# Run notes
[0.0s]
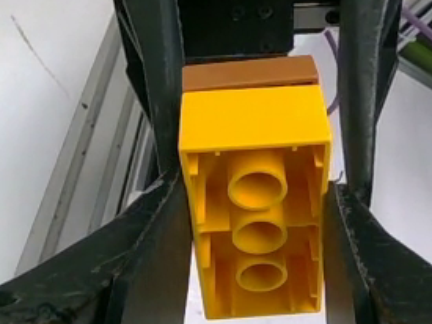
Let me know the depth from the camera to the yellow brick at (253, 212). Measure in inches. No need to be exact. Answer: 5 inches
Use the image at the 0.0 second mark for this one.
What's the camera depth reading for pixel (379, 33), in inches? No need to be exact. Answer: 6 inches
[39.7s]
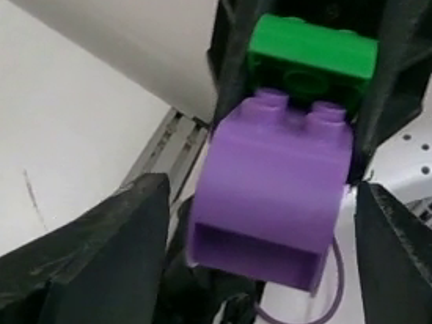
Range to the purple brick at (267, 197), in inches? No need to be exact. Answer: 5 inches
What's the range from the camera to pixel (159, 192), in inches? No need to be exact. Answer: 5 inches
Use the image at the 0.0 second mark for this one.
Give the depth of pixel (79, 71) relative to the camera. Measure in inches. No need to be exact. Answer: 23 inches
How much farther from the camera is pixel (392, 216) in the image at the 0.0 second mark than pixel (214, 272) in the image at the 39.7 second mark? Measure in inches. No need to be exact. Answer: 8 inches
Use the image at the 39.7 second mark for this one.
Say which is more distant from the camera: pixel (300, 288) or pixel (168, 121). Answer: pixel (168, 121)
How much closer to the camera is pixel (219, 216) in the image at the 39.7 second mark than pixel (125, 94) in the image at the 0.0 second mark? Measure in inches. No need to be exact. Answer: 19 inches
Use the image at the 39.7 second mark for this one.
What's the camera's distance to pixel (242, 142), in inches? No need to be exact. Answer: 5 inches
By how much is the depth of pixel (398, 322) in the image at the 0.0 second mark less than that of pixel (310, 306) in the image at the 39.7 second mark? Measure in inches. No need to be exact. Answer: 25 inches
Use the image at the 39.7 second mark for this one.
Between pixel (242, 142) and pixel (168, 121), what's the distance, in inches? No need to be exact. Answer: 26 inches
